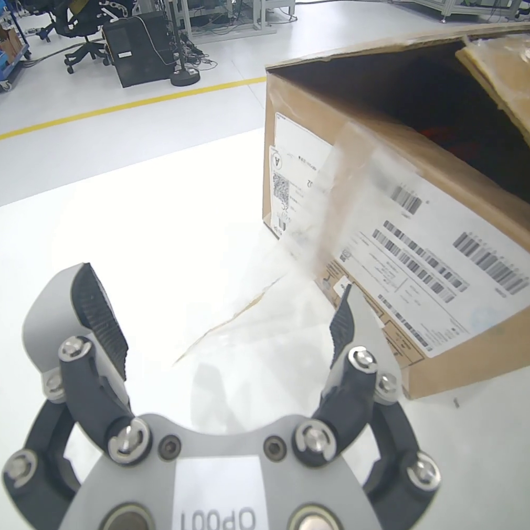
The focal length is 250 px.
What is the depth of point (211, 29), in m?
2.853
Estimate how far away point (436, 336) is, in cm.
15.4
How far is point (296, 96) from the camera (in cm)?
17.7
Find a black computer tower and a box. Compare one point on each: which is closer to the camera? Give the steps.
Black computer tower: pixel (141, 60), depth ≈ 199.7 cm
Box: pixel (423, 164), depth ≈ 12.1 cm
Comparison: 12.1 < 199.7
Closer: box
